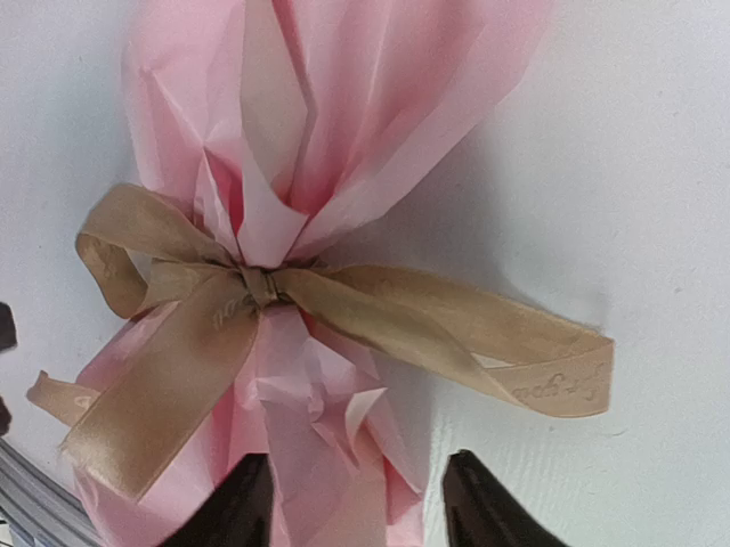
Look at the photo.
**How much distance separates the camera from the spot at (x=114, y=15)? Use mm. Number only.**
217

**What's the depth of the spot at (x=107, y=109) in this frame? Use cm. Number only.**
21.0

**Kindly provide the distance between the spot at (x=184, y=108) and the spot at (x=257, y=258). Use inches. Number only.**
2.8

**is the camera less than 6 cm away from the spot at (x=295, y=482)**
No.

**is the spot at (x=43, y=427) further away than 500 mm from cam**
No.

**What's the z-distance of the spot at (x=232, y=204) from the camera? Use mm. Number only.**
123

